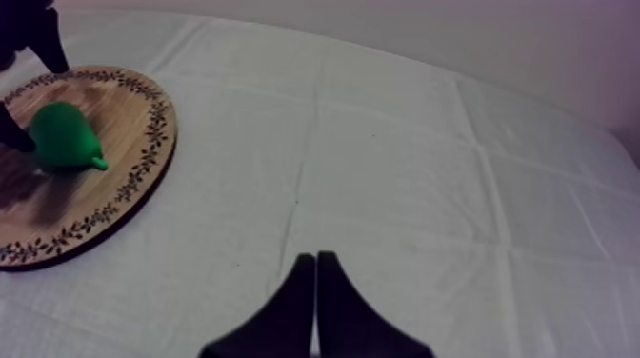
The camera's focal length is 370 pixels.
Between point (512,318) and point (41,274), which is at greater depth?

point (512,318)

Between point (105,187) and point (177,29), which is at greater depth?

point (177,29)

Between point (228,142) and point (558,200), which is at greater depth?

point (558,200)

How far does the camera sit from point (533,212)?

about 40.9 cm

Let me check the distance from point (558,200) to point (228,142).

about 43.0 cm

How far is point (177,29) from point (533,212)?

about 58.9 cm

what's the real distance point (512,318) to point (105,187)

about 39.6 cm

